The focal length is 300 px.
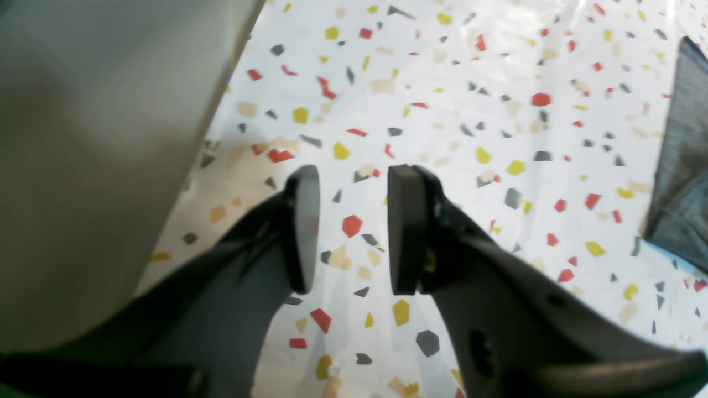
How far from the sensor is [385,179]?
8.04 inches

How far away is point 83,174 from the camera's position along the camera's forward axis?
189 mm

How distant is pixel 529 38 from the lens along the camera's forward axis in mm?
241

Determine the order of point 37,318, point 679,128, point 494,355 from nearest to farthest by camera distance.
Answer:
point 494,355 → point 37,318 → point 679,128

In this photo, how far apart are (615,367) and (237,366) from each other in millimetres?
74

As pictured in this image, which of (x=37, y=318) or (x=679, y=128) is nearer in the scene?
(x=37, y=318)

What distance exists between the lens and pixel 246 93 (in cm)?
20.8

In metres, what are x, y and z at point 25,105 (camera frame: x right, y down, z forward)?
(-0.227, -0.066, 0.199)

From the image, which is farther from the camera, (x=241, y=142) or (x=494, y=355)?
(x=241, y=142)

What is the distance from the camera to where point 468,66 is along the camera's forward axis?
23.1 cm

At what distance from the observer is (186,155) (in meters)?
0.197

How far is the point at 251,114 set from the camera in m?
0.205

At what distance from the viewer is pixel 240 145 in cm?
19.9

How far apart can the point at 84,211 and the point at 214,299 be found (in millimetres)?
185

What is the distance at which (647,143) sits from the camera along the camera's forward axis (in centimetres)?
22.5

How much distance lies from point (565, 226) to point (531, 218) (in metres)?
0.024

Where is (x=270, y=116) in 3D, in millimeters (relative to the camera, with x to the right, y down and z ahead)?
(-61, -59, 206)

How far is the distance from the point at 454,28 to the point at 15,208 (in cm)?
32.7

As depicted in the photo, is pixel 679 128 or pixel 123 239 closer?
pixel 123 239

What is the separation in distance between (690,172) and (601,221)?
0.090m

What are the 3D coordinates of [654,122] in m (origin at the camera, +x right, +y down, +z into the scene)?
(0.229, -0.062, 0.230)

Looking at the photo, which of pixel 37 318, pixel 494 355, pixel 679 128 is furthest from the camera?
pixel 679 128

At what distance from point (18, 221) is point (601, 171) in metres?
0.387
